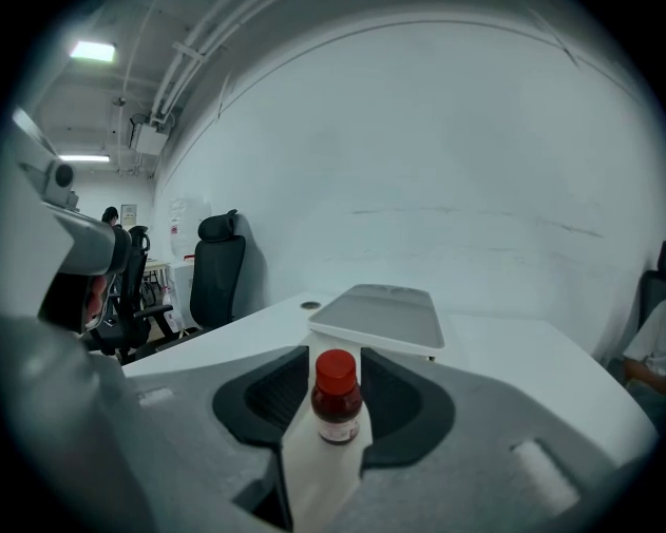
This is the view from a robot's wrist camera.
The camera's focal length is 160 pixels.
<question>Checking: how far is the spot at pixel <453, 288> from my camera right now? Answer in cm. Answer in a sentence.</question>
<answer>The range from the camera to the spot at pixel <453, 288> is 41.9cm.</answer>
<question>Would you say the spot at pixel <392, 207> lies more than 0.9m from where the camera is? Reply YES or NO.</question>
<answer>NO.</answer>
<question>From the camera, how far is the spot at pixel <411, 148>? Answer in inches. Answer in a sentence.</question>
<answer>The z-distance from the camera to the spot at pixel <411, 148> is 16.2in.</answer>
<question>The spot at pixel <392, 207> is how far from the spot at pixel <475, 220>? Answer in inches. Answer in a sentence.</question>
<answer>The direct distance between the spot at pixel <475, 220> and the spot at pixel <392, 207> works out to 10.2in.</answer>
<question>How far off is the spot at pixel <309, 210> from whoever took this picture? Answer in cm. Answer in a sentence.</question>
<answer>Relative to the camera, the spot at pixel <309, 210> sits at a depth of 60.6cm.</answer>
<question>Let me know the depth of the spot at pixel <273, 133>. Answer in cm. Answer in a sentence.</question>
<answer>Seen from the camera, the spot at pixel <273, 133> lies at a depth of 63.8cm.</answer>
